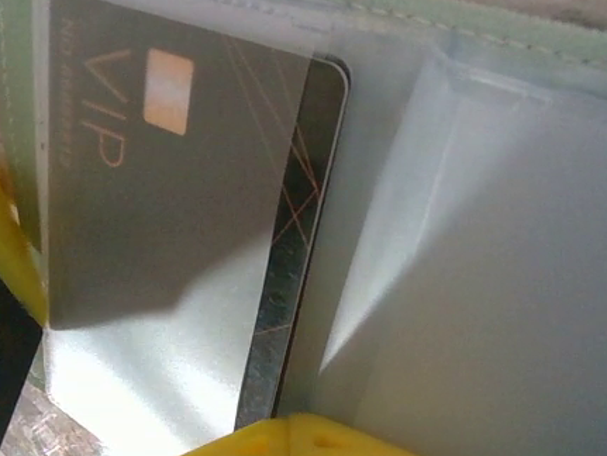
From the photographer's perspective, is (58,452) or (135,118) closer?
(135,118)

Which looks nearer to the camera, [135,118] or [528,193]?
[528,193]

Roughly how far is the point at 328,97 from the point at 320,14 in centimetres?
1.1

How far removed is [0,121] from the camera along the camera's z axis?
0.118 m

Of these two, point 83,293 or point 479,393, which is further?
point 83,293

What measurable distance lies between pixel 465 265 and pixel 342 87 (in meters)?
0.029

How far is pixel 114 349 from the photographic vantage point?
11.5 centimetres

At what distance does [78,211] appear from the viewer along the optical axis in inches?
4.18

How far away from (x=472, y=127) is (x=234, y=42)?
0.036 metres

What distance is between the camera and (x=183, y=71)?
0.085 metres

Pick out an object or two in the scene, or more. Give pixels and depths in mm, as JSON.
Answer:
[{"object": "black card", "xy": [183, 179], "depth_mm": 91}]

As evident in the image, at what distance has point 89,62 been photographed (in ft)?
0.308

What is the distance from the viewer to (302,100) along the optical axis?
7.7cm

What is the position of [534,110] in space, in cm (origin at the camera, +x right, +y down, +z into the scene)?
(2.7, -1.4, 6.5)

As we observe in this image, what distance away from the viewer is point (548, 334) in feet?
0.234

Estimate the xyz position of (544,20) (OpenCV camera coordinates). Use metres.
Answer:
(0.028, -0.024, 0.064)

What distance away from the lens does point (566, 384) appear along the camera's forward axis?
7.2cm
